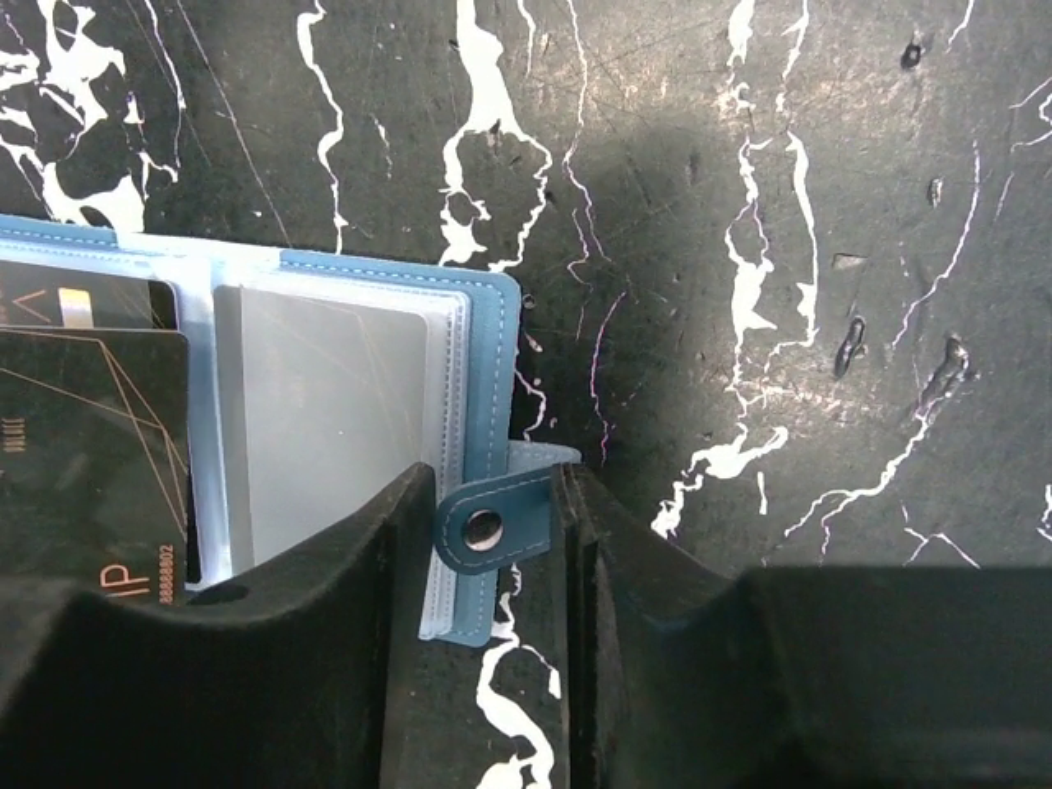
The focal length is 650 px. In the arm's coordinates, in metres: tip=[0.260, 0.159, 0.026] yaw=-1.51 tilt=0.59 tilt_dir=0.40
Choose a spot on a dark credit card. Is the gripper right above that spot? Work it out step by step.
Dark credit card: at (92, 398)
Going straight down, the gripper lands at: (492, 473)
Offset right in the picture ≈ -0.088 m
Offset up in the picture ≈ 0.016 m
Picture right, in the arm's axes = (cos(yaw), sin(yaw)) = (cos(-1.51), sin(-1.51)) = (0.061, -0.998)
Picture up, in the arm's axes = (-sin(yaw), cos(yaw)) = (0.998, 0.061)
Move = offset right × picture right + offset up × picture up = -0.088 × (0.061, -0.998) + 0.016 × (0.998, 0.061) = (0.011, 0.089) m
Goal = tip + move = (0.260, 0.159) + (0.011, 0.089) = (0.271, 0.248) m
Length of the move = √(0.011² + 0.089²) = 0.090 m
Lined up (within 0.02 m)? 0.090 ≥ 0.02, so no
